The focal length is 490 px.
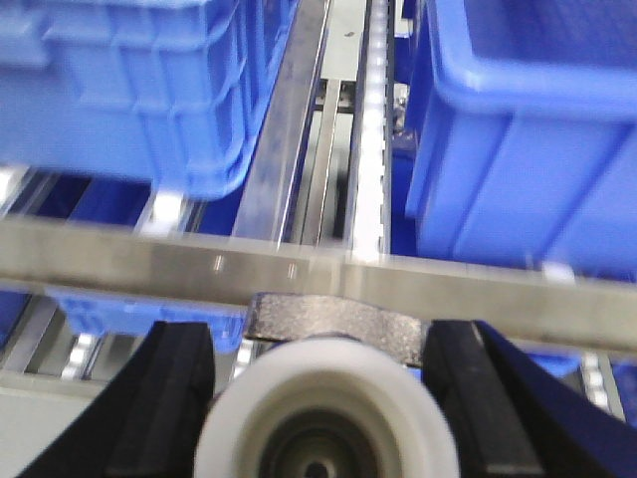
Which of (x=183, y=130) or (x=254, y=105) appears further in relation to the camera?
(x=254, y=105)

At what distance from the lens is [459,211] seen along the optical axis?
1.159 ft

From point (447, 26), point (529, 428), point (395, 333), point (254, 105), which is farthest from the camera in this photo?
point (254, 105)

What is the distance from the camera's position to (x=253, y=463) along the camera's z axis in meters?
0.084

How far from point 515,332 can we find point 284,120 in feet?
0.853

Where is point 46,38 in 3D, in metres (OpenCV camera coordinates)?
(-0.164, -0.111, 0.299)

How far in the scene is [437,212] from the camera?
14.12 inches

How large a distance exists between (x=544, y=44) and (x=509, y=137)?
0.364 metres

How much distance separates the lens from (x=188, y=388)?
0.295 ft

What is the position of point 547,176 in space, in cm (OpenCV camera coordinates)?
(14.4, -2.8, 30.9)

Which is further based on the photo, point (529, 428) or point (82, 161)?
point (82, 161)

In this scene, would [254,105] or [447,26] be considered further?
[254,105]

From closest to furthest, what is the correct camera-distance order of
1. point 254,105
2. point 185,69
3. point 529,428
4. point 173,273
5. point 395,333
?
point 529,428, point 395,333, point 185,69, point 173,273, point 254,105

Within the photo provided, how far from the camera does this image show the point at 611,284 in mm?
365

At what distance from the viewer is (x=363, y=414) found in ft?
0.289

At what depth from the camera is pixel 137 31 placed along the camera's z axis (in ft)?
0.975

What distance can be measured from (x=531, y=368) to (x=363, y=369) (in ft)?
0.101

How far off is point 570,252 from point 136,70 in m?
0.329

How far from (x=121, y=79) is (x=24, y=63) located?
62 mm

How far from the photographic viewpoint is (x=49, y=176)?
43.8 cm

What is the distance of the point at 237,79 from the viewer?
14.61 inches

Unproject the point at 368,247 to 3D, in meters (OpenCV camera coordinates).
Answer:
(0.039, 0.019, 0.367)

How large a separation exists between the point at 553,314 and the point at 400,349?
11.65 inches
